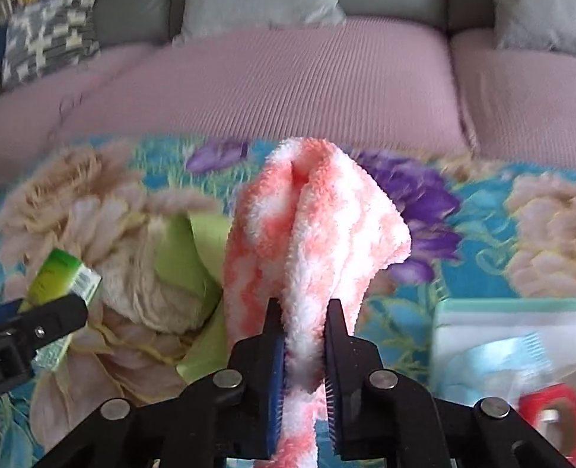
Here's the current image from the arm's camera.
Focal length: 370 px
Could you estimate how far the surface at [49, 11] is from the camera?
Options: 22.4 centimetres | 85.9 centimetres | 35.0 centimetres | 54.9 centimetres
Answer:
85.9 centimetres
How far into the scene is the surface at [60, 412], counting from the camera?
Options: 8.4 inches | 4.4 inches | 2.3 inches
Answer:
8.4 inches
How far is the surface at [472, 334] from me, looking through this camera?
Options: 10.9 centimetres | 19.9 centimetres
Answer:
19.9 centimetres
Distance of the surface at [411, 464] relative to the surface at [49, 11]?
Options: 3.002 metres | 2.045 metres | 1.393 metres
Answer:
1.393 metres
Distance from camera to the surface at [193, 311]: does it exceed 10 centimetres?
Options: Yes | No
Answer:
Yes
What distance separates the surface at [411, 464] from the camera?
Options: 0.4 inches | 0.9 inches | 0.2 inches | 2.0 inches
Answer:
2.0 inches
